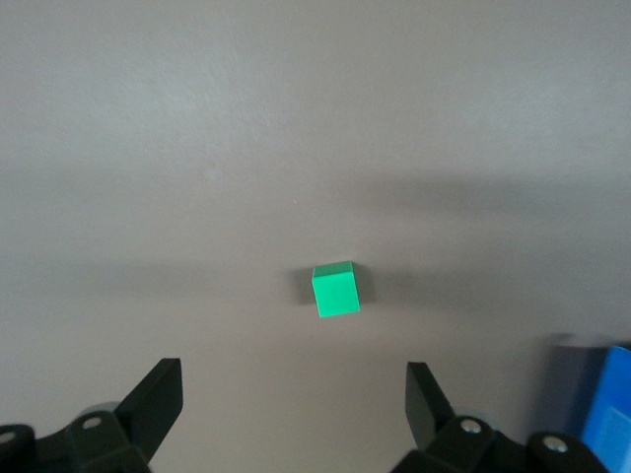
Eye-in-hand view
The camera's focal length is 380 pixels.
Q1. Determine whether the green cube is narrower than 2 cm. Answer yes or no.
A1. No

